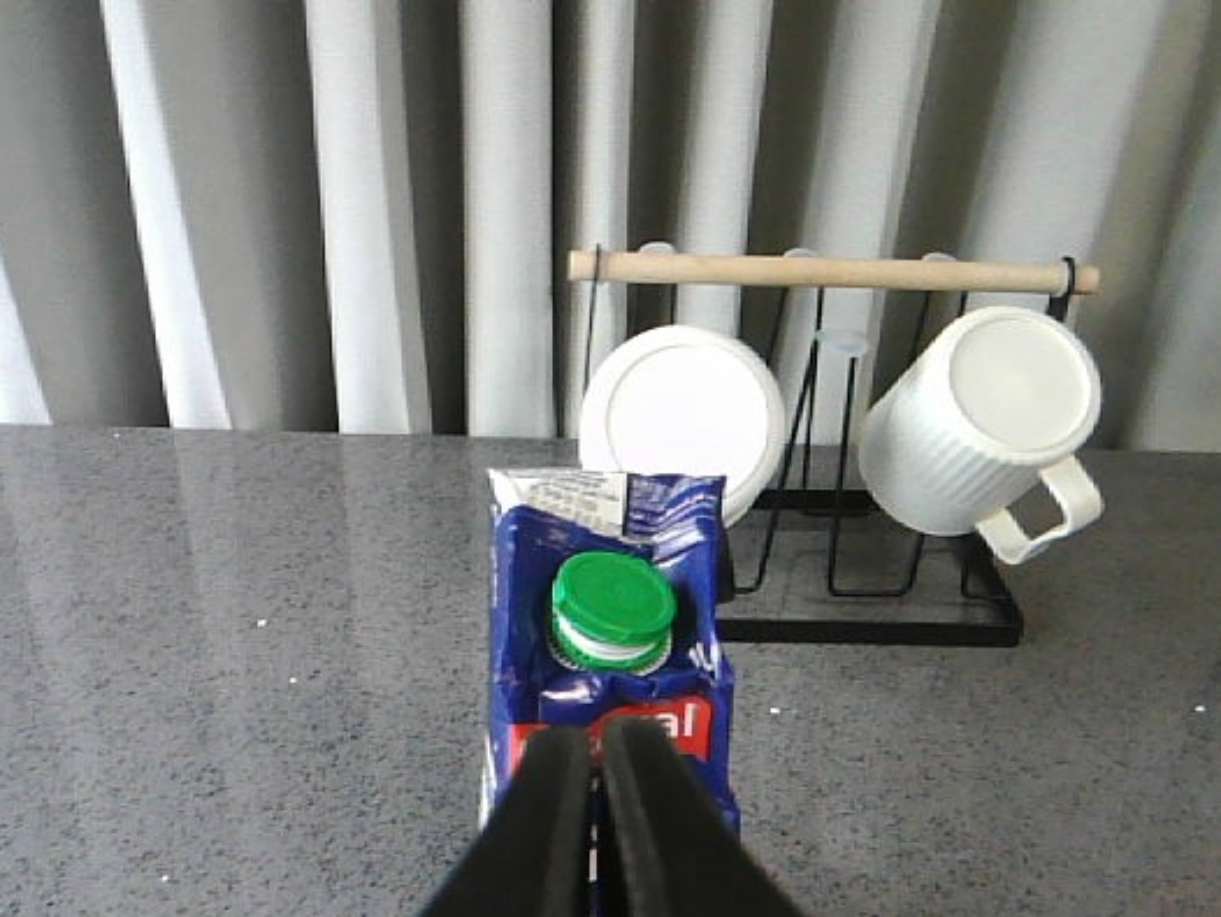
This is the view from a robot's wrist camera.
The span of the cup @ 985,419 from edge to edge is 98 millimetres.
